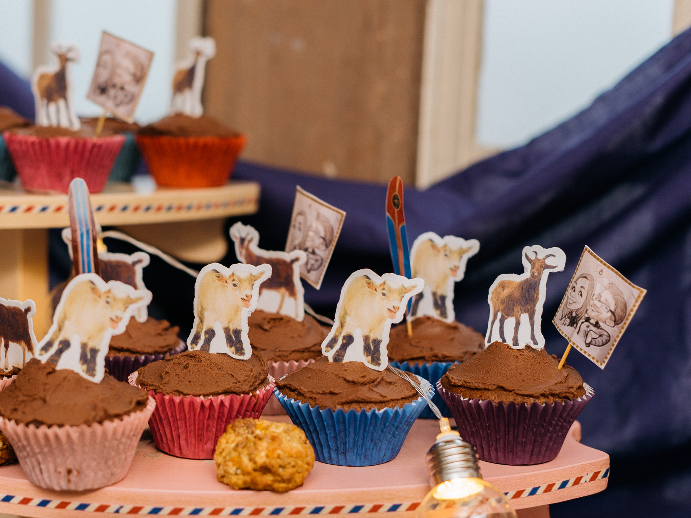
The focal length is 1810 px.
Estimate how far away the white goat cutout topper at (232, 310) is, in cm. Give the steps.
Endpoints: (237, 263), (220, 353)
Actual span ≈ 4.1 cm
Apparent span = sqrt((237 - 220)^2 + (353 - 263)^2) = 92 px
Distance from the camera = focal length * actual span / apparent span = 1810 * 4.1 / 92 = 80.7 cm
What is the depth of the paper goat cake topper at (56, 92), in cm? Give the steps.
Endpoints: (55, 43), (56, 126)
Actual span ≈ 4.3 cm
Apparent span = sqrt((56 - 55)^2 + (126 - 43)^2) = 83 px
Distance from the camera = focal length * actual span / apparent span = 1810 * 4.3 / 83 = 93.8 cm
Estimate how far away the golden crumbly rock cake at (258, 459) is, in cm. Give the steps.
Endpoints: (214, 454), (315, 455)
Actual span ≈ 4.3 cm
Apparent span = sqrt((315 - 214)^2 + (455 - 454)^2) = 101 px
Distance from the camera = focal length * actual span / apparent span = 1810 * 4.3 / 101 = 77.1 cm
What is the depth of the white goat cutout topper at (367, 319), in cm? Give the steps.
Endpoints: (388, 273), (355, 361)
Actual span ≈ 4.2 cm
Apparent span = sqrt((388 - 355)^2 + (361 - 273)^2) = 94 px
Distance from the camera = focal length * actual span / apparent span = 1810 * 4.2 / 94 = 80.9 cm
